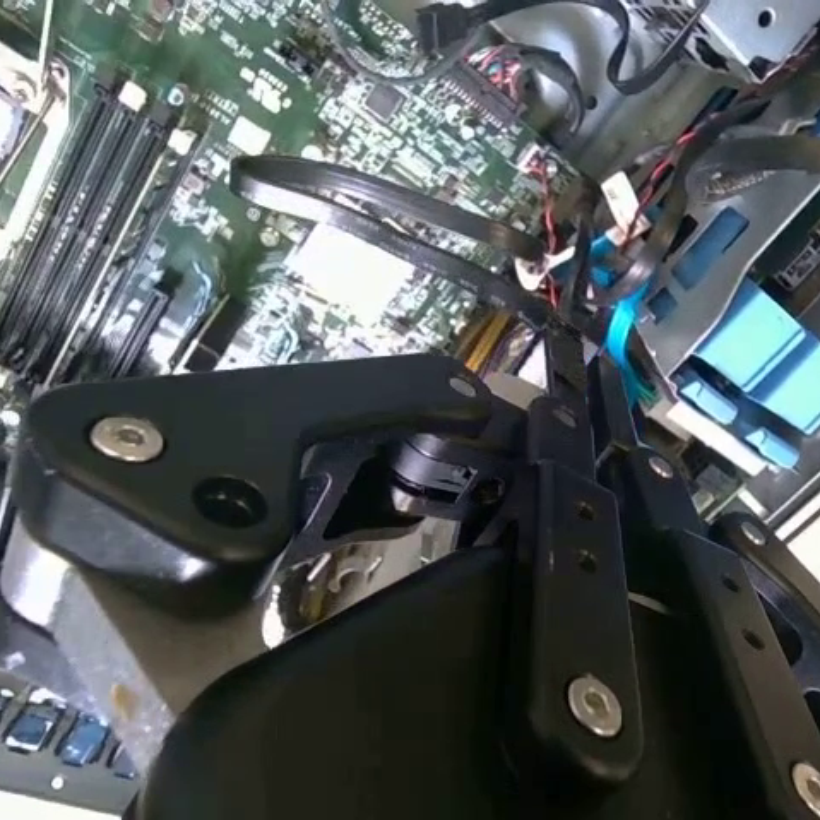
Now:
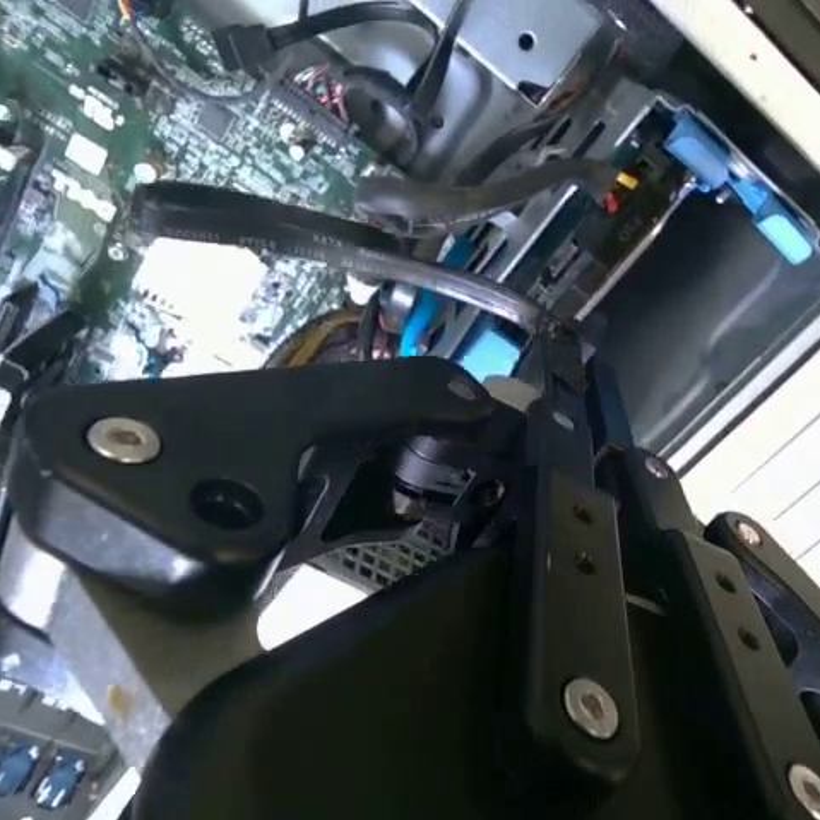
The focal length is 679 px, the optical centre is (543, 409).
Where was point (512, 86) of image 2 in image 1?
[743, 62]
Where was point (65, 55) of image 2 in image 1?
[240, 37]
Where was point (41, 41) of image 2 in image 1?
[218, 24]
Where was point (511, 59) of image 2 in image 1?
[748, 35]
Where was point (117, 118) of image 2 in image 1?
[284, 101]
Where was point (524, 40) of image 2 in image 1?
[764, 17]
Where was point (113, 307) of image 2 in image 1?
[257, 294]
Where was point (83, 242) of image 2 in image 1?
[234, 228]
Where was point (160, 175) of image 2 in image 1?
[324, 157]
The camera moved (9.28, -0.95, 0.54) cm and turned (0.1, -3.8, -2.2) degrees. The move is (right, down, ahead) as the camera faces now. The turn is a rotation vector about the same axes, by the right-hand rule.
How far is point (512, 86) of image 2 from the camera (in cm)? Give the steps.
Same point in image 1: (743, 62)
Lens distortion: small
Without the rotation = (743, 62) rotated by (-0.1, 3.8, 2.2) degrees = (806, 65)
Disparity in x = 806 − 512 = 294 px
Pixels from centre = 806 − 543 = 263 px
Depth = (focal length × move right − pixels from centre × move ahead) / disparity = (679 × 9.28 − 263 × 0.54) / 294 = (6301.12 − 142.02) / 294 = 6159.1 / 294 = 20.9 cm
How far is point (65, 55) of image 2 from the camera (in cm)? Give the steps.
Same point in image 1: (240, 37)
Lens distortion: small
Without the rotation = (240, 37) rotated by (-0.1, 3.8, 2.2) degrees = (307, 38)
Disparity in x = 307 − 65 = 242 px
Pixels from centre = 307 − 543 = -236 px
Depth = (focal length × move right − pixels from centre × move ahead) / disparity = (679 × 9.28 − (-236) × 0.54) / 242 = (6301.12 − (-127.44)) / 242 = 6428.56 / 242 = 26.6 cm
